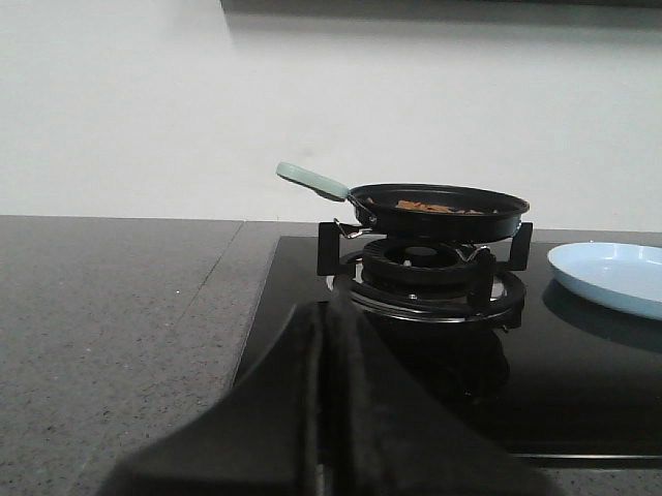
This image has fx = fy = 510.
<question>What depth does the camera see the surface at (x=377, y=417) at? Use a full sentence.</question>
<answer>The camera depth at the surface at (x=377, y=417) is 6.8 cm.</answer>
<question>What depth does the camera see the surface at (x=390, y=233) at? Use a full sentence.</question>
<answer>The camera depth at the surface at (x=390, y=233) is 42.6 cm.</answer>
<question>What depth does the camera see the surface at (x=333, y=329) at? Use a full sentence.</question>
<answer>The camera depth at the surface at (x=333, y=329) is 10.6 cm.</answer>
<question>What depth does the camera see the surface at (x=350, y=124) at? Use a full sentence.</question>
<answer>The camera depth at the surface at (x=350, y=124) is 71.6 cm.</answer>
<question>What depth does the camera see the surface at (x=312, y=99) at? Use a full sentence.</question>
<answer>The camera depth at the surface at (x=312, y=99) is 70.5 cm.</answer>
